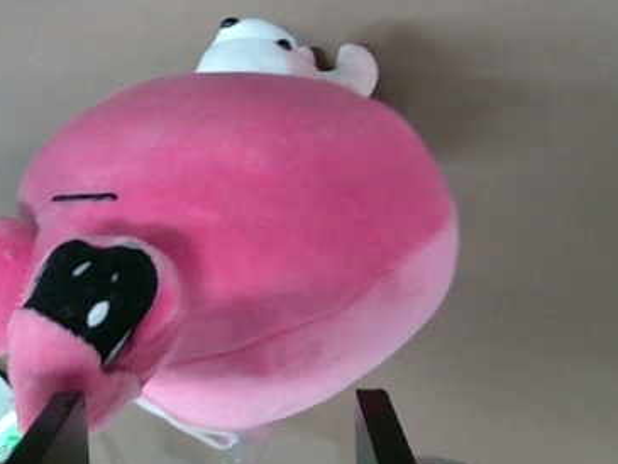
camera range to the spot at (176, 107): 25.8 centimeters.
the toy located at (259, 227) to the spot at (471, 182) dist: 36.8 centimeters.
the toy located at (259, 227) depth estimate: 22.6 centimeters.
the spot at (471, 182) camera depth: 55.8 centimeters.
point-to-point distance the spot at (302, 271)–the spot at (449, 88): 36.0 centimeters.
